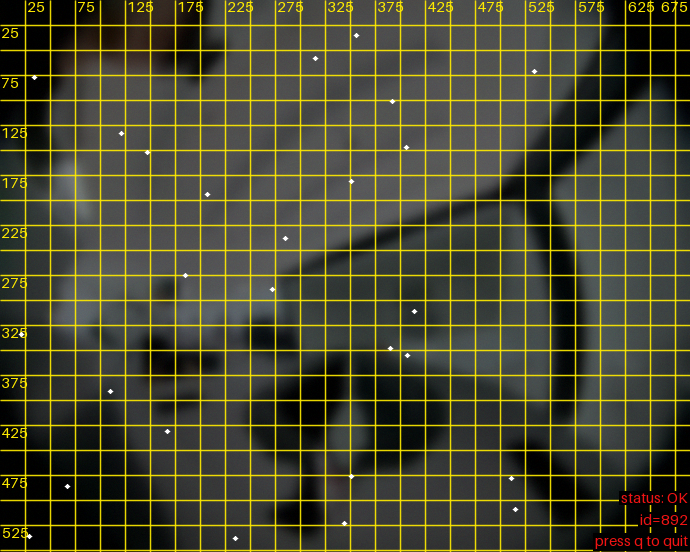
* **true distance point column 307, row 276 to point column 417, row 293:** 258 millimetres
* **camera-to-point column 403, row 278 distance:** 384 millimetres
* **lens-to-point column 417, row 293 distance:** 367 millimetres
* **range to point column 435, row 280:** 350 millimetres
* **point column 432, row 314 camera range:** 345 millimetres
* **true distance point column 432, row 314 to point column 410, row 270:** 116 millimetres
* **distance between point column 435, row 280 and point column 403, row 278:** 74 millimetres
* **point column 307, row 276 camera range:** 261 millimetres
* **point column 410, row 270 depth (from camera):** 371 millimetres
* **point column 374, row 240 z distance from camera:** 211 millimetres
